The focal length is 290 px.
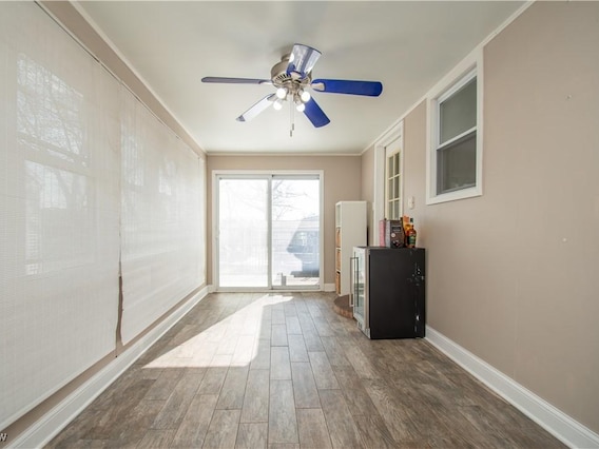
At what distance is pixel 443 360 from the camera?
7.75ft

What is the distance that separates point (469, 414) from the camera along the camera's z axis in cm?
169

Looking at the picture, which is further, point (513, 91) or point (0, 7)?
point (513, 91)

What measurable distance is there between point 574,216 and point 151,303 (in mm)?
2985

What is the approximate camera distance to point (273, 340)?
2.72 m

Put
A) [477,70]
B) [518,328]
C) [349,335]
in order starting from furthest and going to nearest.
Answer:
[349,335] > [477,70] > [518,328]

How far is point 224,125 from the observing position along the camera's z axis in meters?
3.55

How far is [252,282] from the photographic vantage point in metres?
4.95

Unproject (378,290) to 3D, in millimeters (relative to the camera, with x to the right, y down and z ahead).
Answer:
(735, 625, 2761)

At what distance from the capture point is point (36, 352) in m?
1.31

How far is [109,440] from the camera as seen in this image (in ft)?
4.60

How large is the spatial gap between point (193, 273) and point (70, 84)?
284cm

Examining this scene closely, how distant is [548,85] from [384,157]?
266cm

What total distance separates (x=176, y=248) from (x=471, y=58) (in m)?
3.28

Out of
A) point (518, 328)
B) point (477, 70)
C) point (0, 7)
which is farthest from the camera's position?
point (477, 70)

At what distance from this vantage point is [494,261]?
1993mm

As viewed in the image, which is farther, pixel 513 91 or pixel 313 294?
pixel 313 294

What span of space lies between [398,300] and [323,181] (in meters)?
2.71

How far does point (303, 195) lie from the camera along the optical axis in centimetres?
503

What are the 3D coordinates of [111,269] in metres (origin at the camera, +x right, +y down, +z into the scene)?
(-1.30, 0.31, 1.91)

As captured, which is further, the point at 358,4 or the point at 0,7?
the point at 358,4

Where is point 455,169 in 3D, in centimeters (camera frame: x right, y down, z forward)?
(133, -48, 255)

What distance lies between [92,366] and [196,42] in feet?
7.41
